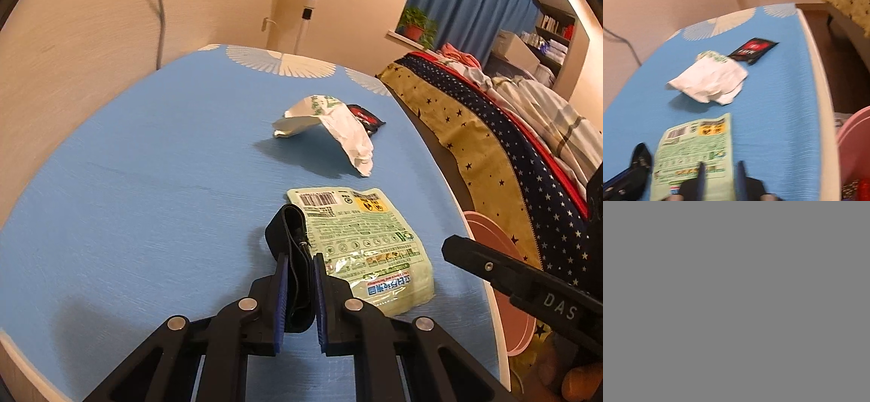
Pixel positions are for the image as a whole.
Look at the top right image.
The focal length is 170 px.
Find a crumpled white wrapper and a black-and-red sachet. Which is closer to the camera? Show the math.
Crumpled white wrapper: at (712, 80), depth ≈ 22.4 cm
Black-and-red sachet: at (754, 50), depth ≈ 27.7 cm
Depths: 22.4 < 27.7
Closer: crumpled white wrapper
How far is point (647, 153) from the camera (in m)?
0.193
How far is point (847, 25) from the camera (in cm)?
48.0
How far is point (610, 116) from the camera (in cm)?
35.7
